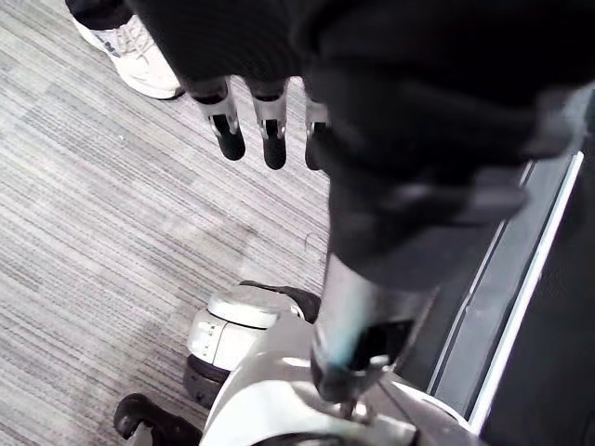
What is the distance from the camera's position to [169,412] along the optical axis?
19.41 inches

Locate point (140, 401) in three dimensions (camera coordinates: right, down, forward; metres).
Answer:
(-0.277, 0.287, 0.472)

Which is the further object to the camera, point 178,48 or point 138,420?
point 138,420

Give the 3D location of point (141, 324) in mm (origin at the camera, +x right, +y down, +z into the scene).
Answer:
(-297, 170, 509)

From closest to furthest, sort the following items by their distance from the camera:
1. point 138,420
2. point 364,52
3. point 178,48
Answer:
point 364,52
point 178,48
point 138,420

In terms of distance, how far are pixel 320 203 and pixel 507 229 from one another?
1.208 feet

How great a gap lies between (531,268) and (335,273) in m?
0.621

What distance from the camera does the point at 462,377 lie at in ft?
1.556

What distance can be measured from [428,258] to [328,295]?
28 mm

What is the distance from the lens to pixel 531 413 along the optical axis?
501 millimetres

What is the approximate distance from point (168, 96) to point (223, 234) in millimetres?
312

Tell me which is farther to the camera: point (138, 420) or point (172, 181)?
point (172, 181)

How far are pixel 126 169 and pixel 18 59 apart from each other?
1.017 feet

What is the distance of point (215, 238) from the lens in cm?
56.2

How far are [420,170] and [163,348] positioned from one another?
580 mm

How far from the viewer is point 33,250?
1.618 feet

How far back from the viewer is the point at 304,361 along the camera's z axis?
13.5cm

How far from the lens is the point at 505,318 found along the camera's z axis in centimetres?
50.6

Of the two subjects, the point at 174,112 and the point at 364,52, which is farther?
the point at 174,112

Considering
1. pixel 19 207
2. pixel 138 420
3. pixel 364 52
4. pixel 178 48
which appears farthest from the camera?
pixel 19 207

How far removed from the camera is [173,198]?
55.8 cm

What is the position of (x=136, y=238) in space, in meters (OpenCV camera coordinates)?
(-0.321, 0.014, 0.532)

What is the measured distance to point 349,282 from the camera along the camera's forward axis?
0.069 m
